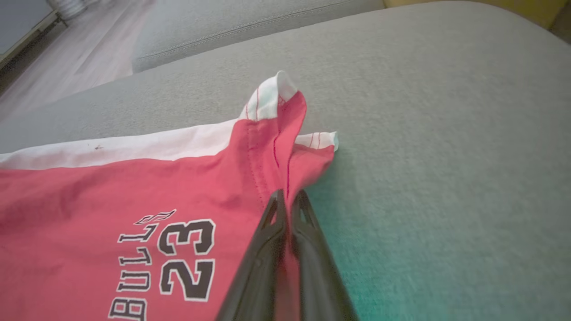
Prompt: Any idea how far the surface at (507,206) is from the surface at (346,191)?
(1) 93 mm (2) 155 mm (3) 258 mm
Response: (1) 93 mm

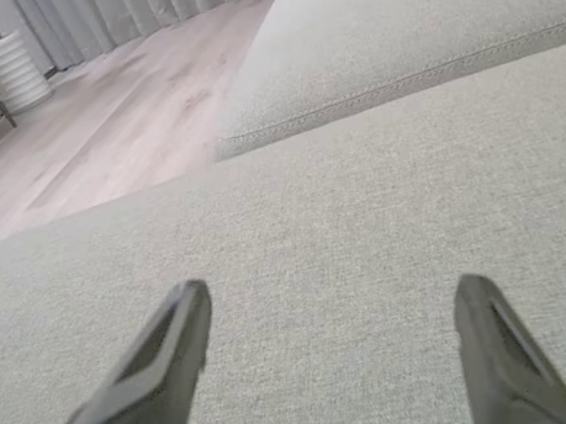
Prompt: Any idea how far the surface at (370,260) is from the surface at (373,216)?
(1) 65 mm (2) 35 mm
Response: (2) 35 mm

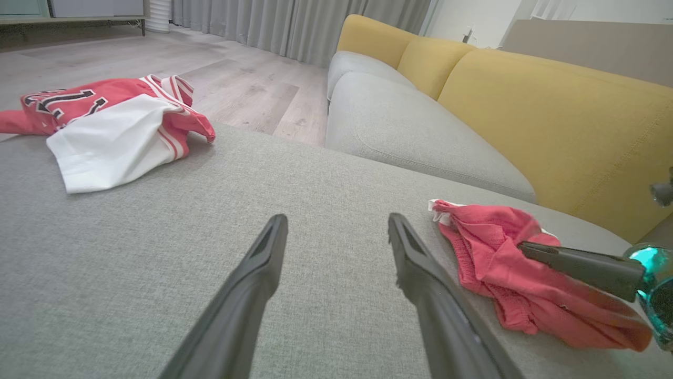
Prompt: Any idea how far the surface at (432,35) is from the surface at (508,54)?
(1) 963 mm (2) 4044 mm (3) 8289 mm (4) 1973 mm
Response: (4) 1973 mm

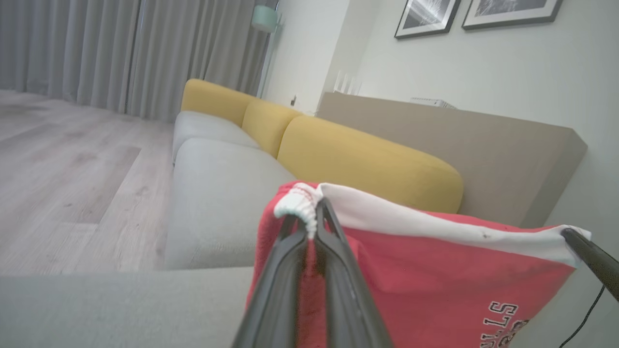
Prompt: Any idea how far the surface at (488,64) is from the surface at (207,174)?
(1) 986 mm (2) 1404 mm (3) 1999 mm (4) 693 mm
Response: (2) 1404 mm

